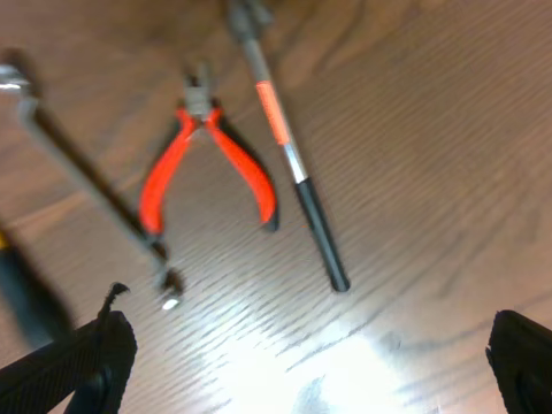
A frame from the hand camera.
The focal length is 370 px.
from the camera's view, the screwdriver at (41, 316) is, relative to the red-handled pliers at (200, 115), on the left.
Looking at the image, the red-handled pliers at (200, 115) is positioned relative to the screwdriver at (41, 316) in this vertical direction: up.
